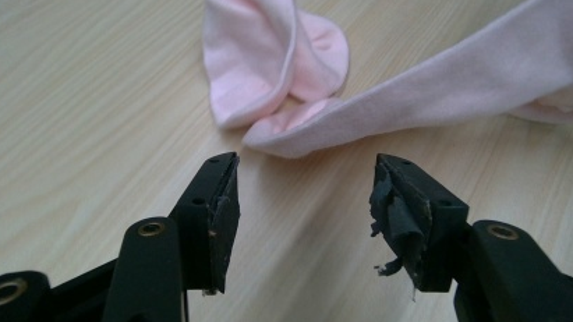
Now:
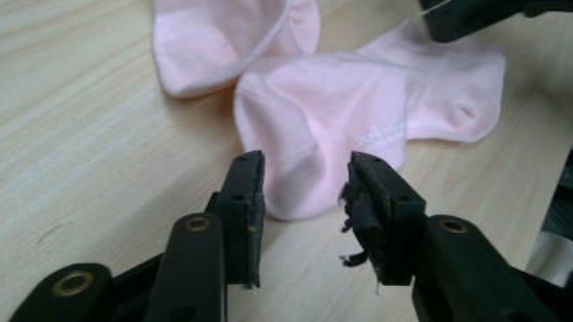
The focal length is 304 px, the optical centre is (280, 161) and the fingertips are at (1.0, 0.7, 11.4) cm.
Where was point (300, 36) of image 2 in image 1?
[329, 59]
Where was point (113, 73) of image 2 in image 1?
[187, 130]
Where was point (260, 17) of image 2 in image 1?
[282, 53]
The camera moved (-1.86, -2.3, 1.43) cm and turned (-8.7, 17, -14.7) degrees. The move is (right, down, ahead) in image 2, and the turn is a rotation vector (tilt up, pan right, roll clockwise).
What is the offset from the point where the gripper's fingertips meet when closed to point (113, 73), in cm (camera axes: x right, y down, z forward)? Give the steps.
Match in image 1: (187, 130)
Lens distortion: small
With the camera's turn undone = (187, 130) rotated by (8.7, -17, 14.7) degrees = (90, 34)
Shift in y = 34 - 73 = -39 px
Pixels from centre = 34 - 161 = -127 px
Depth = (focal length · move down - pixels from centre · move ahead) / shift = (304 · (-2.3) - (-127) · 1.43) / (-39) = (-699.2 - (-181.61)) / (-39) = -517.59 / (-39) = 13.3 cm
Right of the camera = (x - centre x) · depth / focal length = (113 - 280) · 13.3 / 304 = -7.3 cm
Down from the camera = (y - centre y) · depth / focal length = (73 - 161) · 13.3 / 304 = -3.9 cm
Offset = (right, down, depth) - fingertips = (-7.3, -3.9, 13.3) - (1.0, 0.7, 11.4) = (-8.3, -4.6, 1.9) cm
Is that point where the fingertips would close? no
